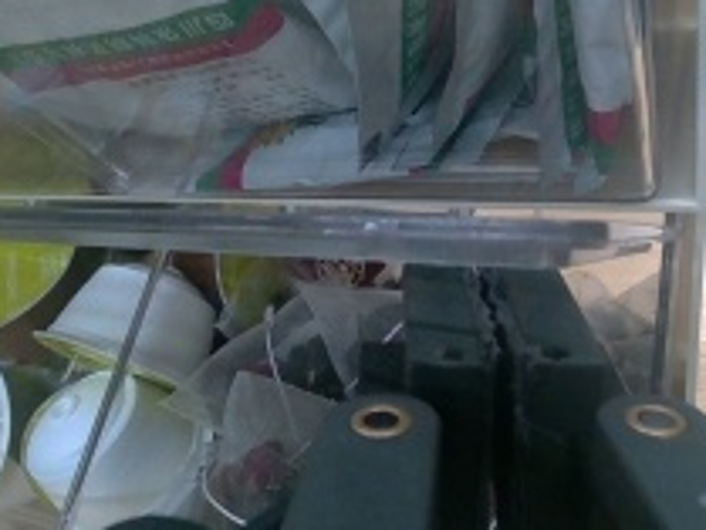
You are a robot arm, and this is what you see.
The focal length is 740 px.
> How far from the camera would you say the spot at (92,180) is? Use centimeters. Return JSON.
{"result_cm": 18.7}
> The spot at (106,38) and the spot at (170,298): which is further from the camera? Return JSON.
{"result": "spot at (170,298)"}
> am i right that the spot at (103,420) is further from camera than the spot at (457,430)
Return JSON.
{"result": true}
